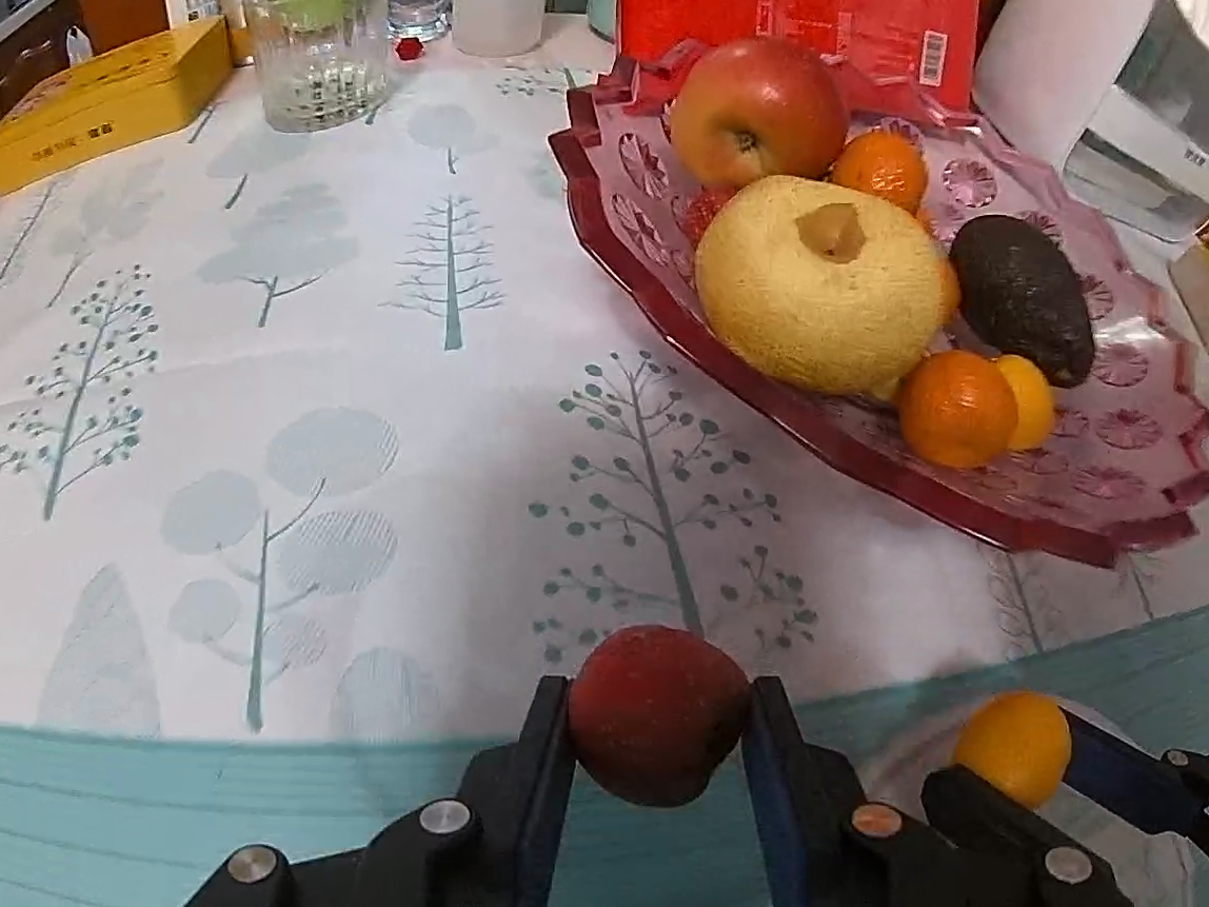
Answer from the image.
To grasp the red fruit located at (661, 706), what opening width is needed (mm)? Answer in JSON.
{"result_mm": 29}
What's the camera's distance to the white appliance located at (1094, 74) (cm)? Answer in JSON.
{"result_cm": 28.7}
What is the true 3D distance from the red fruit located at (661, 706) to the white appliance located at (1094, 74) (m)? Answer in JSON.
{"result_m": 0.509}
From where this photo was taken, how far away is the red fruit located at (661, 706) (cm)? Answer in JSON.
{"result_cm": 10.3}
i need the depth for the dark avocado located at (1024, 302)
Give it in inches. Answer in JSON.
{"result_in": 8.4}
